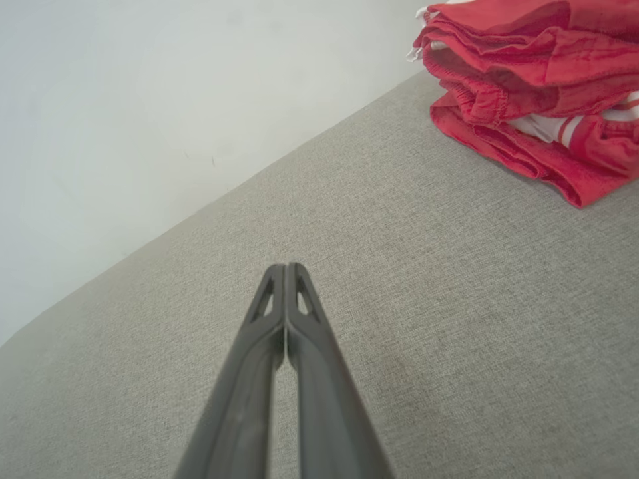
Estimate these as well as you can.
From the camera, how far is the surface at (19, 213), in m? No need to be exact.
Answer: 0.61 meters
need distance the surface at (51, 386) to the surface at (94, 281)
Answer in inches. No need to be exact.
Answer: 8 inches
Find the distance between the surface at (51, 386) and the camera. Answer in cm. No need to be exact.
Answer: 31 centimeters
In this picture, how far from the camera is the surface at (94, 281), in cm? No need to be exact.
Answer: 48 centimeters
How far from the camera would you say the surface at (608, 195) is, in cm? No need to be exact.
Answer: 19 centimeters
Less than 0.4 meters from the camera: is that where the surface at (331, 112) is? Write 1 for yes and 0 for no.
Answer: 0
